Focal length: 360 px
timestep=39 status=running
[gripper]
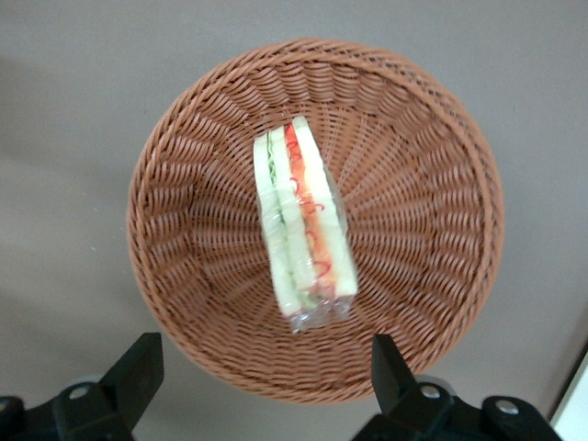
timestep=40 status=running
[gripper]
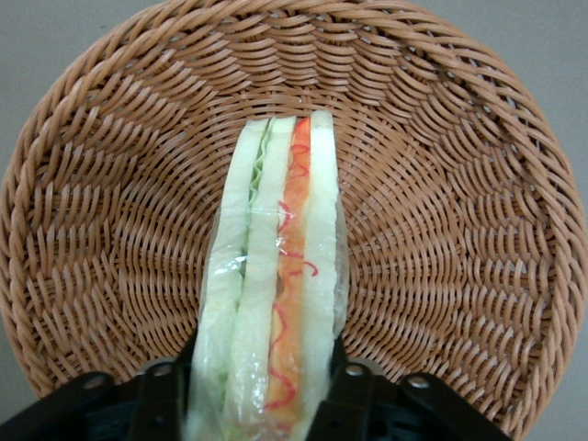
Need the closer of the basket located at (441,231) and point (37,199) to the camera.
Point (37,199)
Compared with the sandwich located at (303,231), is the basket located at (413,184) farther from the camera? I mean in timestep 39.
Yes
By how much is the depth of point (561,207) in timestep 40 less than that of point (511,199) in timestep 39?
16.5 cm
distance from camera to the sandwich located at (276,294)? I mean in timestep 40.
12.4 cm
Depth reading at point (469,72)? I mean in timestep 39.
30.0 cm
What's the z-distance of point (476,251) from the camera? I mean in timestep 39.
27.9 cm
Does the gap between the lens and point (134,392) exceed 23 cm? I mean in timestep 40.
No
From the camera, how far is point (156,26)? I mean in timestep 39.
29.7 cm
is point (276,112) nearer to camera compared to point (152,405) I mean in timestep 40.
No
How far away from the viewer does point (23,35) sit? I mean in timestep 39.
30.0 cm
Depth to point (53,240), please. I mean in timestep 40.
19.0 cm
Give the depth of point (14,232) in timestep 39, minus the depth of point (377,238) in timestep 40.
12.7 cm
